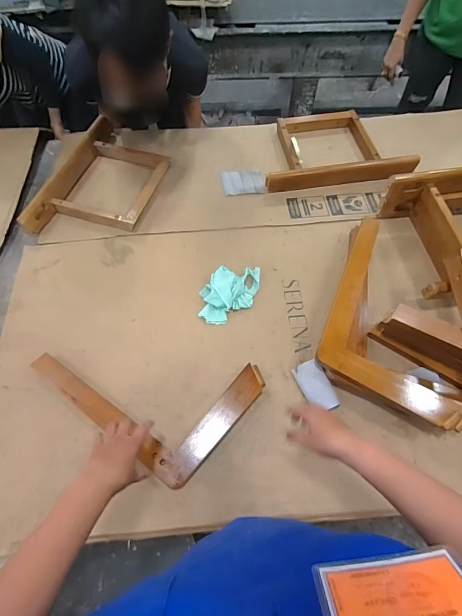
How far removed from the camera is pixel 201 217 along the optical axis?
3.295 feet

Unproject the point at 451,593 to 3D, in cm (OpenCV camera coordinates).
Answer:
(13.7, 17.7, 21.4)

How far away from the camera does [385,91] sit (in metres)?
2.269

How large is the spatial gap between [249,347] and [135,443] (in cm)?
36.4

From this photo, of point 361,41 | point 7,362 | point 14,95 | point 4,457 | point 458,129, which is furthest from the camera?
point 361,41

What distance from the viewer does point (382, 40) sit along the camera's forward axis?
1.429 meters

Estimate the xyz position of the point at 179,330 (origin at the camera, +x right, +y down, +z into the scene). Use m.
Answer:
(-0.135, 0.059, 0.867)

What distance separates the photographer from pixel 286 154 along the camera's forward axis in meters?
1.081

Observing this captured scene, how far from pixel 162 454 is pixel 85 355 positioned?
0.310m

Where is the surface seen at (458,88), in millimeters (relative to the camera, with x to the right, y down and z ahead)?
(1006, -975, 1430)

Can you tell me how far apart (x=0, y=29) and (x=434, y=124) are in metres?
1.484

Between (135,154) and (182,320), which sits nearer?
(182,320)

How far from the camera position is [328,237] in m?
0.982

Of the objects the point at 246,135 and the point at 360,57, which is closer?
the point at 246,135

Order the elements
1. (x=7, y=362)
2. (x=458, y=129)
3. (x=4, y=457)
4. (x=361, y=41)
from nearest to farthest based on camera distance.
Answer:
(x=4, y=457) < (x=7, y=362) < (x=458, y=129) < (x=361, y=41)

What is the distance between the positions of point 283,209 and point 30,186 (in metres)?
0.832

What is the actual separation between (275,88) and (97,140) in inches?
60.23

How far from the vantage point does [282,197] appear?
1.035m

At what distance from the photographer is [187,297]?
89.8cm

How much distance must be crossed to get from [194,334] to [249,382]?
19.2 centimetres

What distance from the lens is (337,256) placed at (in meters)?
0.957

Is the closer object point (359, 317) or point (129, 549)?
point (359, 317)

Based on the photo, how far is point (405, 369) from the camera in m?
0.809
